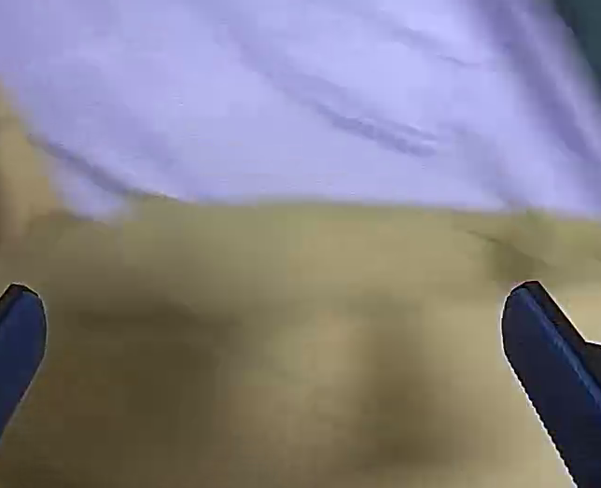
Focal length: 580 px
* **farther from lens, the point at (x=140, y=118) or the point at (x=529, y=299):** The point at (x=140, y=118).
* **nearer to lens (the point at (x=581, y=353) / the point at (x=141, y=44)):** The point at (x=581, y=353).
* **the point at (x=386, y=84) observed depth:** 28 centimetres.
